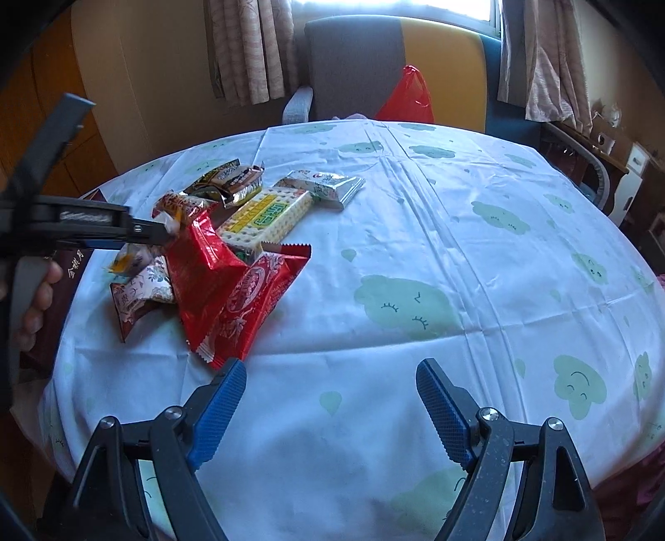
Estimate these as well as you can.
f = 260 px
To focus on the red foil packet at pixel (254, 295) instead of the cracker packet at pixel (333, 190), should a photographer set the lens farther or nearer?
nearer

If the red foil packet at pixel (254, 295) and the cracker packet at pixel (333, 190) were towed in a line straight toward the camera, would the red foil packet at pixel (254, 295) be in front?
yes

